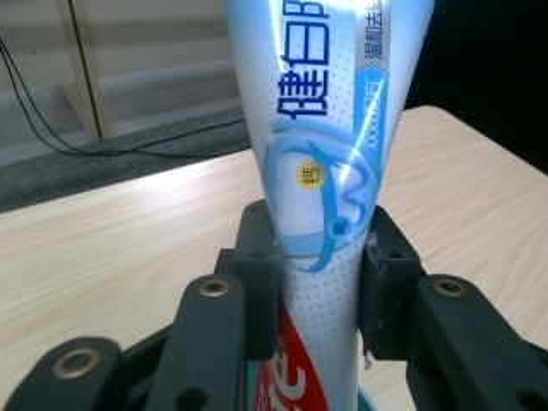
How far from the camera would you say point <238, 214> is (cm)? 32.9 cm
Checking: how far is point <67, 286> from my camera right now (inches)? 10.1 in
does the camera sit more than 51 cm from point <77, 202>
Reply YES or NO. NO
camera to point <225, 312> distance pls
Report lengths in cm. 6.6 cm
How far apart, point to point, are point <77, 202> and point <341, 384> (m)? 0.291 m
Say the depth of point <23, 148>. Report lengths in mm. 1354 mm
